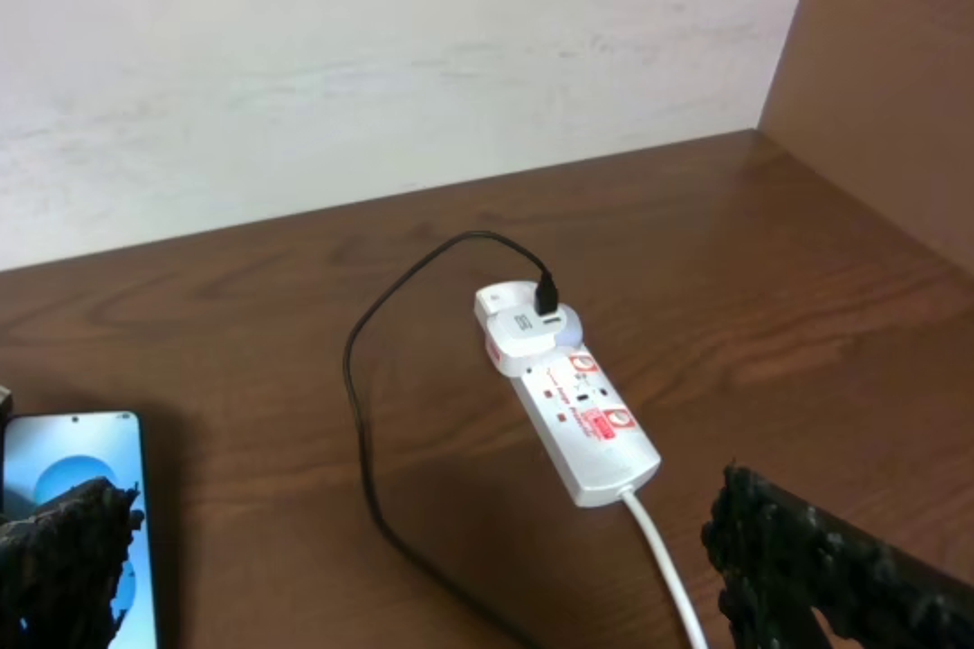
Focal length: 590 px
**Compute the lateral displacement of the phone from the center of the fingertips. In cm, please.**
Left by 20.2 centimetres

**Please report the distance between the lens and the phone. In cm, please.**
34.2 centimetres

